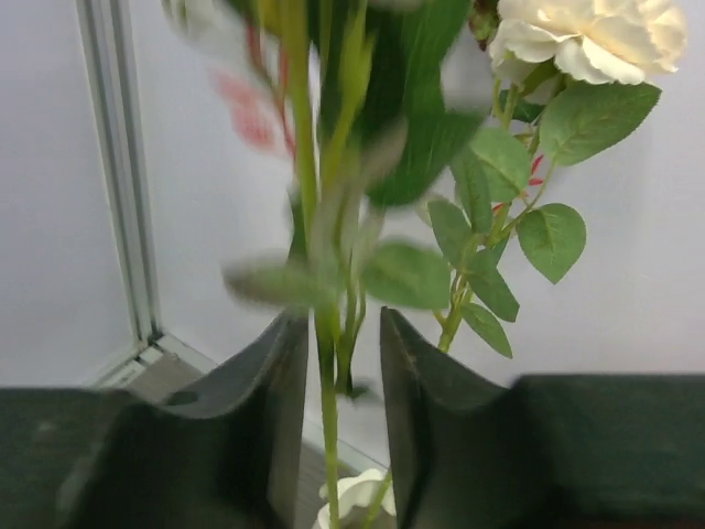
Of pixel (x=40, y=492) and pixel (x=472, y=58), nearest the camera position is pixel (x=40, y=492).
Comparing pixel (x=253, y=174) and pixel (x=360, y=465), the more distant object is pixel (x=360, y=465).
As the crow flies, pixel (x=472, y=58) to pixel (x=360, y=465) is 44.5 cm.
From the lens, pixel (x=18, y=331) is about 43.8 cm away.
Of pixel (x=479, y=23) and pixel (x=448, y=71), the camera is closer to pixel (x=479, y=23).
